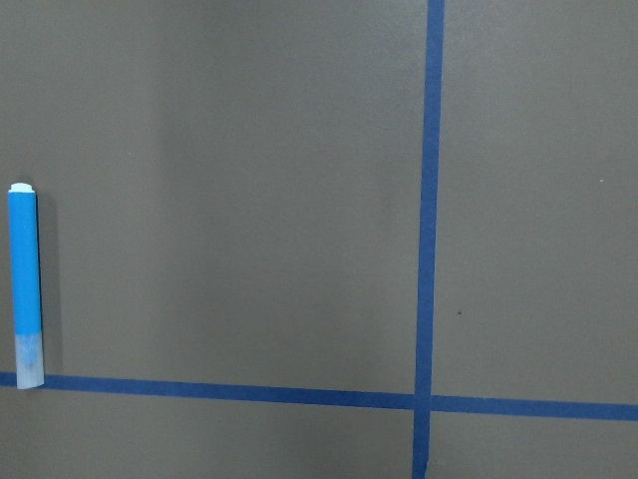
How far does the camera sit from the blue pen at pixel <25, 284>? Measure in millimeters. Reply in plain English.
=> From the lens, the blue pen at pixel <25, 284> is about 298 mm away.
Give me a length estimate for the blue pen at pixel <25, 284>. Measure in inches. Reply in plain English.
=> The object referred to as the blue pen at pixel <25, 284> is roughly 5.3 in long.
